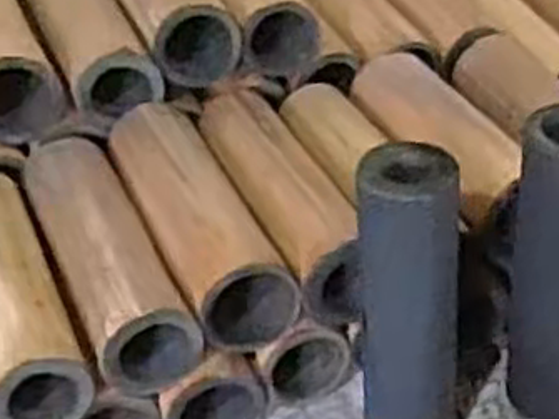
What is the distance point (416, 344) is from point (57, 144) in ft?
0.92

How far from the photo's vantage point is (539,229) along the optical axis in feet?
1.79

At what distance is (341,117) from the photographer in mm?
706

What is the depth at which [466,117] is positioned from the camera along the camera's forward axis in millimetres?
654

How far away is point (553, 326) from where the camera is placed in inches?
22.59

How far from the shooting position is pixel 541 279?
56.2 centimetres

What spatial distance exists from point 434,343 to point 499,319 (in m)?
0.12

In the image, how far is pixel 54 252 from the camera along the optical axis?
62.9 centimetres

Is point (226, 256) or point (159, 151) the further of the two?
point (159, 151)

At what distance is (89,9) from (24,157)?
102mm

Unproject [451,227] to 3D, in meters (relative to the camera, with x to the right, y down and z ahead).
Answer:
(0.078, 0.008, 0.512)

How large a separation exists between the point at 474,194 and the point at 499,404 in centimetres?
11.8

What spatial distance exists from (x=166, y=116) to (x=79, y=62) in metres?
0.06

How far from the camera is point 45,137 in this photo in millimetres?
708

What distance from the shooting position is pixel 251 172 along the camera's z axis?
2.184 ft

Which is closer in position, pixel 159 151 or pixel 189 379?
pixel 189 379

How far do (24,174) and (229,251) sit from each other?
163 millimetres

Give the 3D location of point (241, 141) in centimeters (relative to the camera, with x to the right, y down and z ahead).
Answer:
(-2.2, -4.0, 68.2)

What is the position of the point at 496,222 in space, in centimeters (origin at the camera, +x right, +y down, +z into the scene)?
(11.9, 0.7, 61.9)

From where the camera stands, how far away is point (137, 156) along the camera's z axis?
676 millimetres
